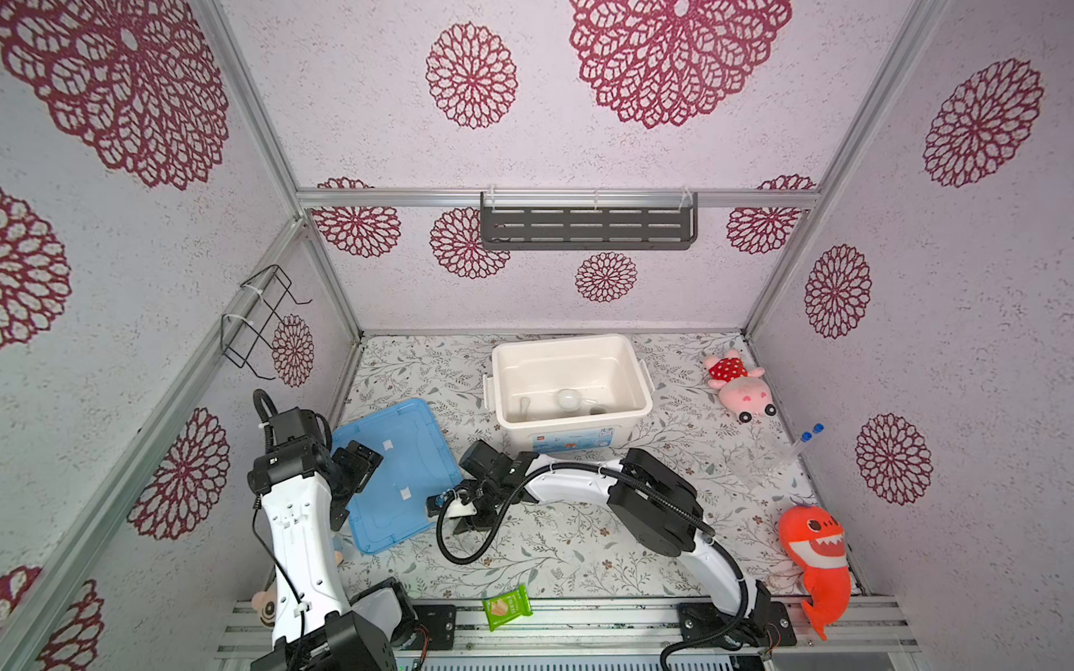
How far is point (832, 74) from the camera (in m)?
0.79
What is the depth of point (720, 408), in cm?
106.4
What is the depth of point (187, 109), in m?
0.67
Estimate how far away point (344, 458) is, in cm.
69.1
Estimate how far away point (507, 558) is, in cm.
83.9
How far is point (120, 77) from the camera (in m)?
0.56
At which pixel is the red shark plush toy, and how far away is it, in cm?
(811, 536), 77.4 cm
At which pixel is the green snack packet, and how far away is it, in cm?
(513, 604), 76.8 cm
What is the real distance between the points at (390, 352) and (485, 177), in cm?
55.1
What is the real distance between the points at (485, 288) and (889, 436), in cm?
97.0
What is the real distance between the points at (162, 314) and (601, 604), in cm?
87.8
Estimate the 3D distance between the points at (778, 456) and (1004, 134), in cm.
66.6
